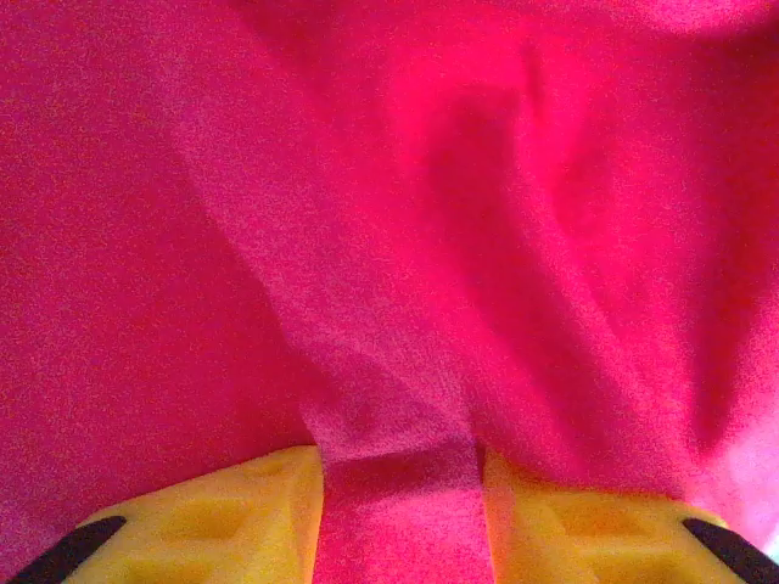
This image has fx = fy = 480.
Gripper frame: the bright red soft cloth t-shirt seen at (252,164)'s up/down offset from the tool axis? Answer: up: 0.058 meters
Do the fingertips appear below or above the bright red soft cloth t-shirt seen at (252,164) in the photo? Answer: below
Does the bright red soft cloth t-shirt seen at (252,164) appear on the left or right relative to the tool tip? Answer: left
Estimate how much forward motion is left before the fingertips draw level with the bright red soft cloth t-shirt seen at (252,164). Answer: 0.005 meters
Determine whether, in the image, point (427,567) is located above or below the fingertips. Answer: below
